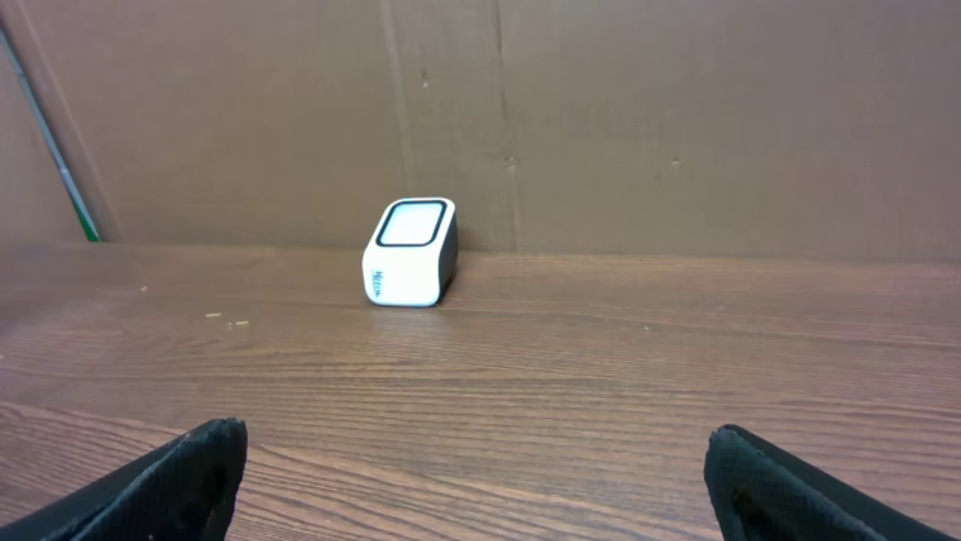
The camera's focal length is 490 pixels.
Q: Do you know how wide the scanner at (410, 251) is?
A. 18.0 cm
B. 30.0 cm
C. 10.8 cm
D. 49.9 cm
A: C
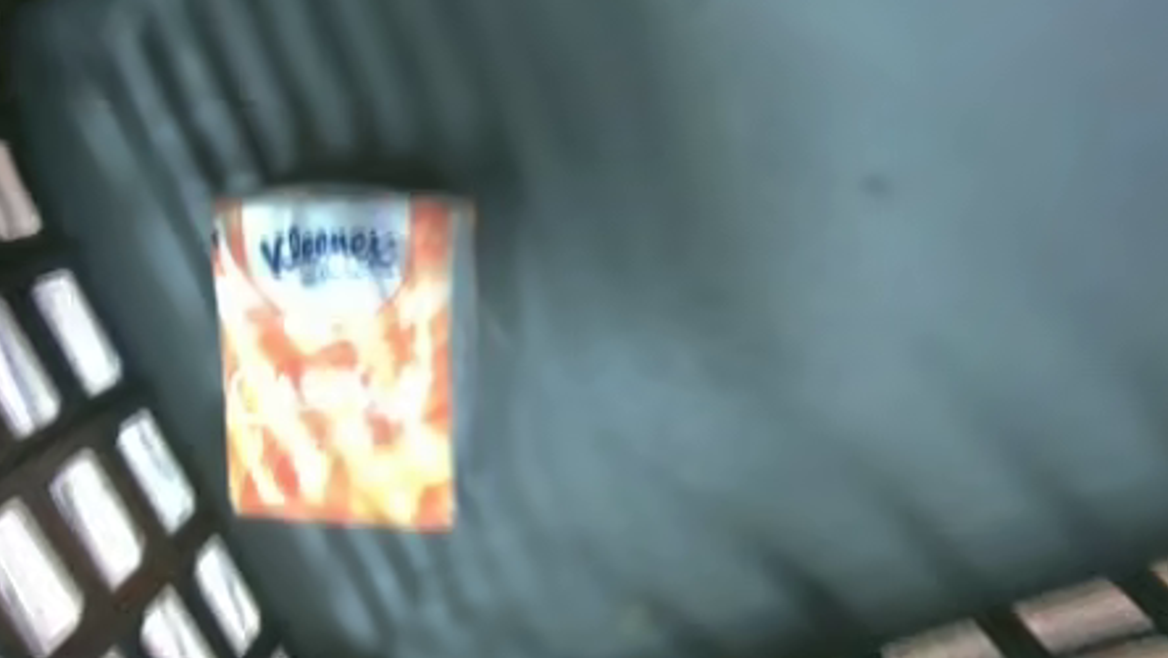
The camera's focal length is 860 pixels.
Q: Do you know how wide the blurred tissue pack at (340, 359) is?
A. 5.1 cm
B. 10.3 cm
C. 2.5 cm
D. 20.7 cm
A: A
